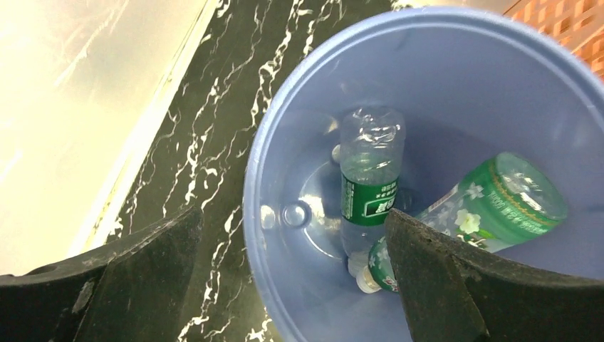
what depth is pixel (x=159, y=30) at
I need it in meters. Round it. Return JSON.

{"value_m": 0.42}

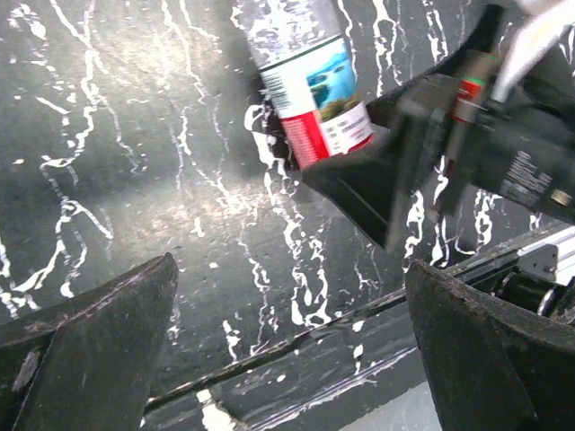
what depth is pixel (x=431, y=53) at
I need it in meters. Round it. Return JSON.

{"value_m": 0.37}

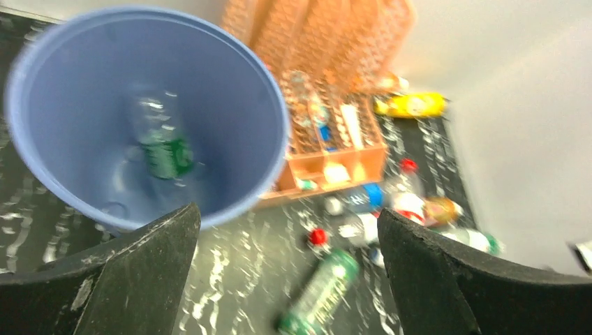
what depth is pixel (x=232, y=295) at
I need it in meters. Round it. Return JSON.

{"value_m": 0.51}

